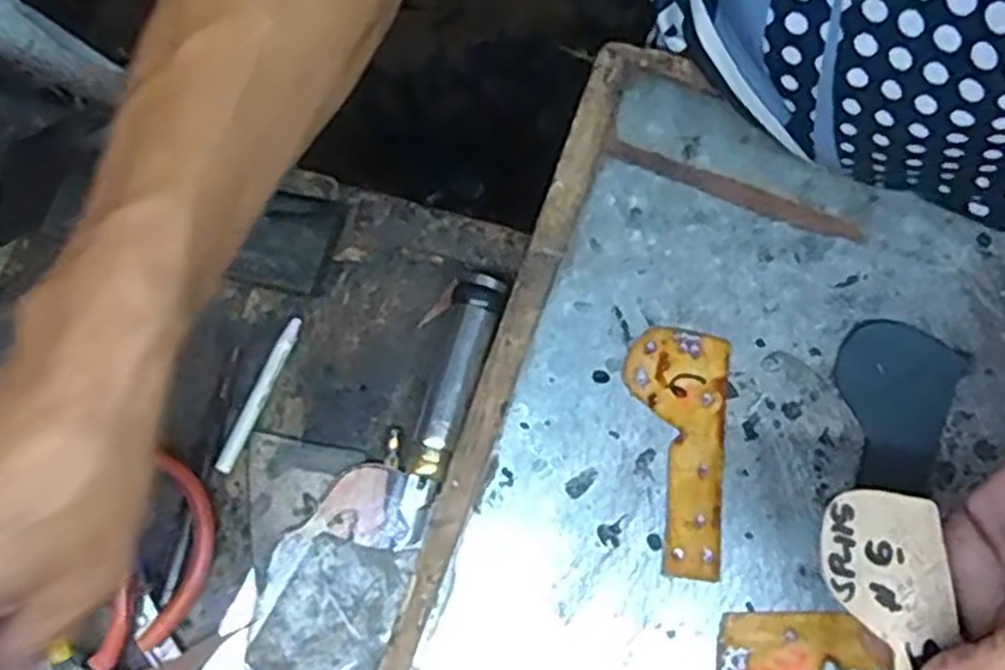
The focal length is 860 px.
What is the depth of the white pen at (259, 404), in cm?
44.5
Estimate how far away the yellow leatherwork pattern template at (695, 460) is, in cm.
41.9
